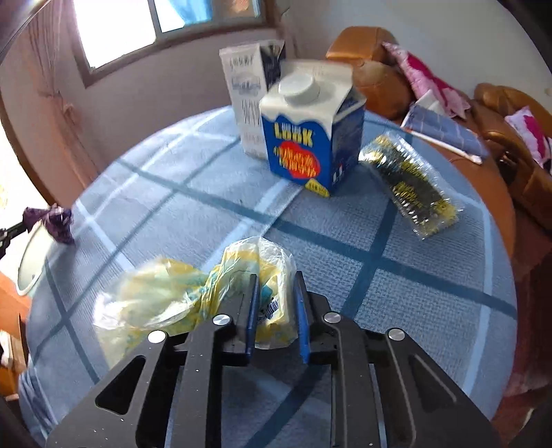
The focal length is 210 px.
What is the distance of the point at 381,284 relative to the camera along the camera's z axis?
128 mm

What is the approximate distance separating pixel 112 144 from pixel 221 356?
143.3 centimetres

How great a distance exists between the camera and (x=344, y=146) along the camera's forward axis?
0.165 metres

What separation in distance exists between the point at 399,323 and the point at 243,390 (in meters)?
0.105

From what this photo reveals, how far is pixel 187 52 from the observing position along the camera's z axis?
1.043 metres

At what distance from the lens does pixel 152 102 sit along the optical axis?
106.1 centimetres

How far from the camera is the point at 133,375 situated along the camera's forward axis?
0.157ft

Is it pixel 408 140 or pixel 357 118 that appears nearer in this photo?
pixel 357 118

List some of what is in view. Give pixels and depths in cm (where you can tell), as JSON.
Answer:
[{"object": "yellow-and-white plastic bag", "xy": [165, 296]}, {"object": "blue checked tablecloth", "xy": [396, 276], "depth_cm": 12.8}, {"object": "taller white carton", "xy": [247, 96], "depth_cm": 18.4}, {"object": "blue carton", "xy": [310, 144], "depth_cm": 16.3}, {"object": "purple wrapper", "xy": [57, 220]}, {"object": "orange sofa", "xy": [500, 103]}]

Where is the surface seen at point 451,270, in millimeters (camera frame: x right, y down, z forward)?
(135, 34, 117)

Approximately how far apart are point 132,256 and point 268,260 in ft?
0.475

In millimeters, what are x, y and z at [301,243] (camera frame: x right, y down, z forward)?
(21, 13, 161)

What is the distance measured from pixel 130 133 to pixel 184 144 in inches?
46.12

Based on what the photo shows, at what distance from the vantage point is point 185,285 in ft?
0.388

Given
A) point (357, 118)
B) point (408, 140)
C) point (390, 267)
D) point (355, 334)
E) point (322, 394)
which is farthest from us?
point (408, 140)

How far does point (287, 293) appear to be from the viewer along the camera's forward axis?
0.106 meters

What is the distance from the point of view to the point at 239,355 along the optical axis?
0.064 m

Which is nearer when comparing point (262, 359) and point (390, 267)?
point (262, 359)
